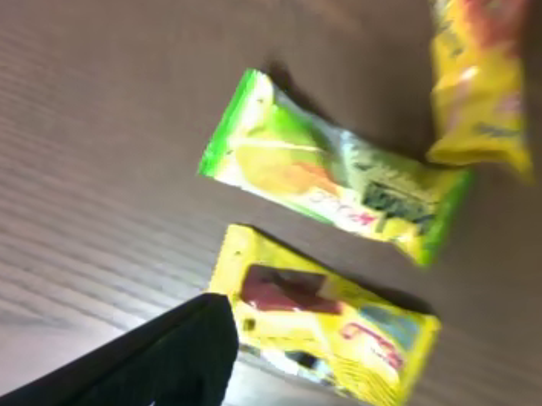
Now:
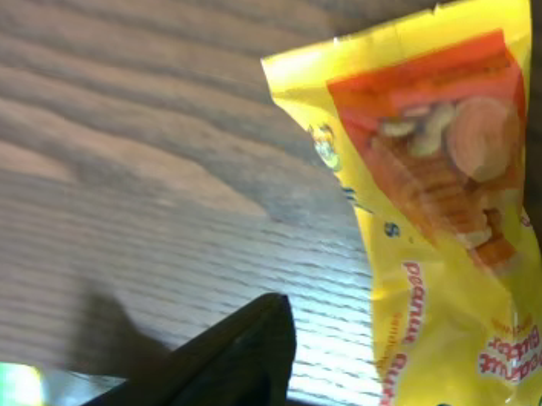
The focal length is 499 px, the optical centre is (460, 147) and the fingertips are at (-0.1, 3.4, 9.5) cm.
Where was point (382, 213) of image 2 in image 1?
[463, 35]
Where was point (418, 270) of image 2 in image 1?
[467, 67]
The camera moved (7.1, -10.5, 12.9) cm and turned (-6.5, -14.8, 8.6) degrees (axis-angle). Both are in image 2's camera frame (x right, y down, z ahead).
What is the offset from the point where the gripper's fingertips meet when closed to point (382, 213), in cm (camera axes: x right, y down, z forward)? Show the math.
Match in image 1: (463, 35)
Lens distortion: small
Corrected for the turn = (463, 35) rotated by (6.5, 14.8, -8.6) degrees = (574, -40)
Parallax in y = -40 − 213 = -253 px
Pixels from centre = -40 − 147 = -187 px
Depth = (focal length × move down − pixels from centre × move ahead) / parallax = (499 × (-10.5) − (-187) × 12.9) / (-253) = (-5239.5 − (-2412.3)) / (-253) = -2827.2 / (-253) = 11.2 cm
Right of the camera = (x − centre x) × depth / focal length = (382 − 460) × 11.2 / 499 = -1.8 cm
Down from the camera = (y − centre y) × depth / focal length = (213 − 147) × 11.2 / 499 = 1.5 cm
From the fingertips = (right, down, depth) − fingertips = (-1.8, 1.5, 11.2) − (-0.1, 3.4, 9.5) = (-1.7, -1.9, 1.7) cm
Would the fingertips close on that exact spot? no
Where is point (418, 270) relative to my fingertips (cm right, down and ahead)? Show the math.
Match in image 1: (467, 67)
Lens distortion: small
Corrected for the turn = (467, 67) rotated by (6.5, 14.8, -8.6) degrees = (583, -7)
Parallax in y = -7 − 270 = -277 px
Pixels from centre = -7 − 147 = -154 px
Depth = (focal length × move down − pixels from centre × move ahead) / parallax = (499 × (-10.5) − (-154) × 12.9) / (-277) = (-5239.5 − (-1986.6)) / (-277) = -3252.9 / (-277) = 11.7 cm
Right of the camera = (x − centre x) × depth / focal length = (418 − 460) × 11.7 / 499 = -1.0 cm
Down from the camera = (y − centre y) × depth / focal length = (270 − 147) × 11.7 / 499 = 2.9 cm
From the fingertips = (right, down, depth) − fingertips = (-1.0, 2.9, 11.7) − (-0.1, 3.4, 9.5) = (-0.9, -0.5, 2.2) cm
Would the fingertips close on that exact spot? no
